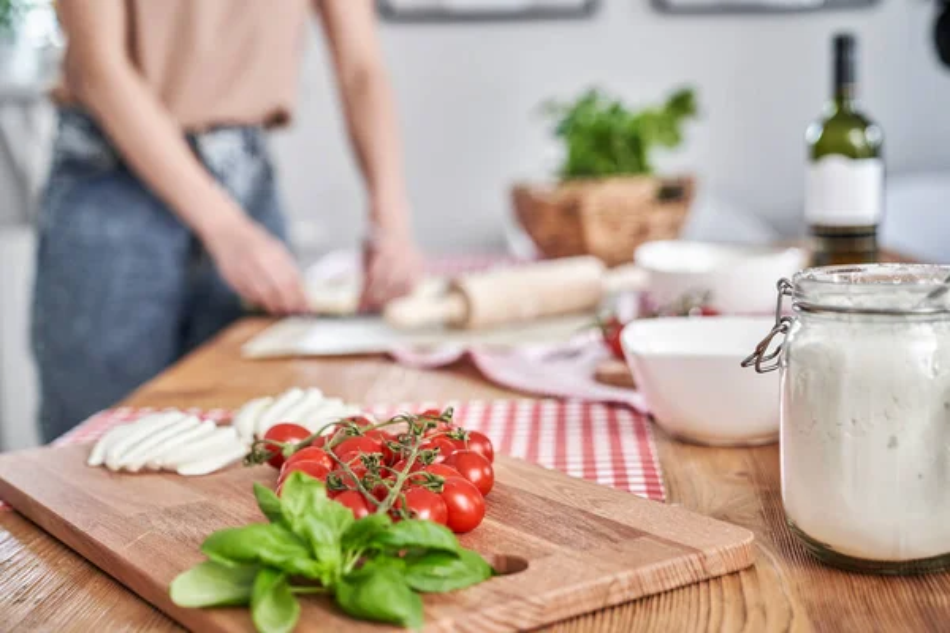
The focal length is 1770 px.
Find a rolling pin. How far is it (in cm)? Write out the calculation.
Location: (516, 295)
Edges: (383, 314), (640, 272)
Span in the image = √((640 - 383)² + (314 - 272)²) = 260 px
Physical span ≈ 32.6 cm
Distance = focal length × physical span / span in the image = 1770 × 32.6 / 260 = 221.9 cm
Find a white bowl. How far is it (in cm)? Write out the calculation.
Location: (718, 272)
Edges: (637, 268), (797, 271)
Span in the image = √((797 - 637)² + (271 - 268)²) = 160 px
Physical span ≈ 17.3 cm
Distance = focal length × physical span / span in the image = 1770 × 17.3 / 160 = 191.4 cm
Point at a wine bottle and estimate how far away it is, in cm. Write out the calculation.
Location: (844, 171)
Edges: (843, 263), (844, 34)
Span in the image = √((844 - 843)² + (263 - 34)²) = 229 px
Physical span ≈ 25.5 cm
Distance = focal length × physical span / span in the image = 1770 × 25.5 / 229 = 197.1 cm
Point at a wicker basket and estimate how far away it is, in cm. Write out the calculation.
Location: (602, 214)
Edges: (518, 220), (689, 206)
Span in the image = √((689 - 518)² + (220 - 206)²) = 172 px
Physical span ≈ 24.6 cm
Distance = focal length × physical span / span in the image = 1770 × 24.6 / 172 = 253.2 cm
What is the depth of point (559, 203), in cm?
252.6
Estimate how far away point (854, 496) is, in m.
1.260
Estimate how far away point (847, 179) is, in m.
1.952
